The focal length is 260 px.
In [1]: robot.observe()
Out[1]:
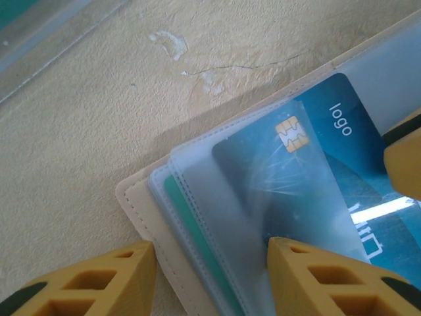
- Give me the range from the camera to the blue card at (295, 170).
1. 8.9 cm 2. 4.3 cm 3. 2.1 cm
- 1
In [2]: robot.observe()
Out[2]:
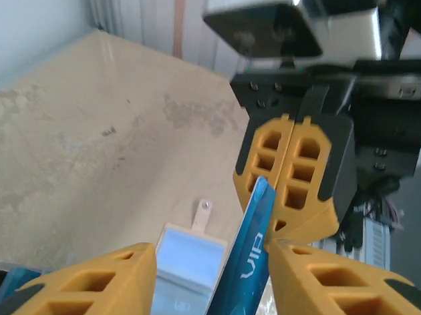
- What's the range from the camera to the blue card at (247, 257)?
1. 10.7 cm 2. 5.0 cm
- 1
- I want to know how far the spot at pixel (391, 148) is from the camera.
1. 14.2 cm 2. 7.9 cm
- 1
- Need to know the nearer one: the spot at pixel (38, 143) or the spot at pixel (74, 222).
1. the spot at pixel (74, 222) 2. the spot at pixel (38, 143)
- 1
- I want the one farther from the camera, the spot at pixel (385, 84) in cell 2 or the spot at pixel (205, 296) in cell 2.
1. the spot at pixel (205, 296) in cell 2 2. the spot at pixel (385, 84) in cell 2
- 1
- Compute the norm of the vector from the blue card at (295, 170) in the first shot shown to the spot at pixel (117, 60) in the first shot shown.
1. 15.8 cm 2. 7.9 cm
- 2
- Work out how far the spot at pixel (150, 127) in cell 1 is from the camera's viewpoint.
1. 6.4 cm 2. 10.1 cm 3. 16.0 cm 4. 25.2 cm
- 2
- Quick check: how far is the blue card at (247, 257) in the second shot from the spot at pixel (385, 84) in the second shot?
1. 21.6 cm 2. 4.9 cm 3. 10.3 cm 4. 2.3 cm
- 3
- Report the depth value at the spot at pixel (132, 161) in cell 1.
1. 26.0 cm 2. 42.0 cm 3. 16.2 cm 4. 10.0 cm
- 4
